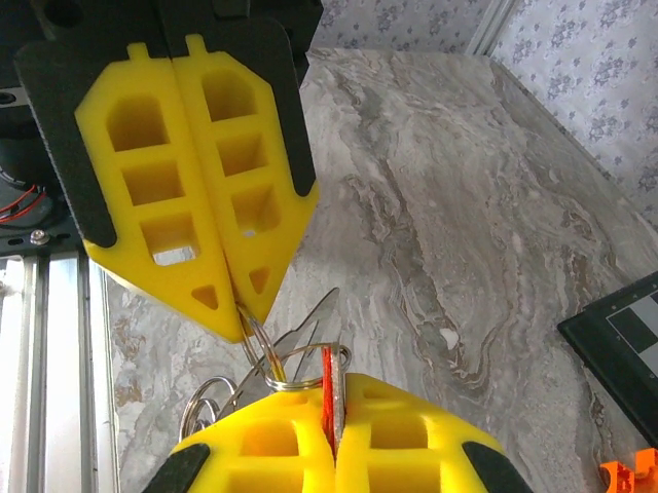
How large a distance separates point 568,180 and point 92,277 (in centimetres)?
63.1

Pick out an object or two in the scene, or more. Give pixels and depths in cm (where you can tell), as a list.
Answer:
- key (327,375): 7.5 cm
- keyring (258,344)

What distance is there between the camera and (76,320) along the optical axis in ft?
1.042

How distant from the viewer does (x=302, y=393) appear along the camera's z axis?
83 mm

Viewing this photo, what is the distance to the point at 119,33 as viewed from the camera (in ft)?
0.253

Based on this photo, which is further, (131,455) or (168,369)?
(168,369)

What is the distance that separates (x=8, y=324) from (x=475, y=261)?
440mm

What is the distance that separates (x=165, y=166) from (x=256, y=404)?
0.168ft

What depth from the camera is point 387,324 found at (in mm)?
380

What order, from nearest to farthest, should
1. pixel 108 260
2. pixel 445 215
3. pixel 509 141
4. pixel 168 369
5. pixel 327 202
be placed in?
pixel 108 260, pixel 168 369, pixel 327 202, pixel 445 215, pixel 509 141

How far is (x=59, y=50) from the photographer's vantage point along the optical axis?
7.2 cm

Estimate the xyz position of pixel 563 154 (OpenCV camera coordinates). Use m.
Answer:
(0.376, -0.149, 0.642)

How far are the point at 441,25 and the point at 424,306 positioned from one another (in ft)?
2.085

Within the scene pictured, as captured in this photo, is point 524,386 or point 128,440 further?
point 524,386

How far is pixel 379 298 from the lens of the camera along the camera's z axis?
39.5 cm

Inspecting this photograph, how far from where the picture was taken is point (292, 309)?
0.367 m

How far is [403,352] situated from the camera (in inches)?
14.39

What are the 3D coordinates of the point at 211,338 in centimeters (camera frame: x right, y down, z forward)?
(-9.9, 7.6, 33.3)
